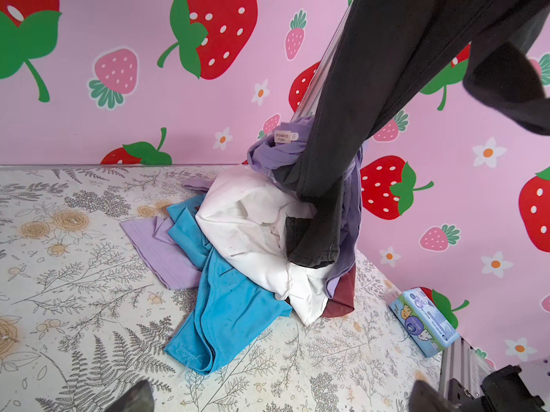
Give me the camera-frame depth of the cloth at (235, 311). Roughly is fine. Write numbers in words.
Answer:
thirty-nine centimetres
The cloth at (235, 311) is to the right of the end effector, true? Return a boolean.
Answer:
false
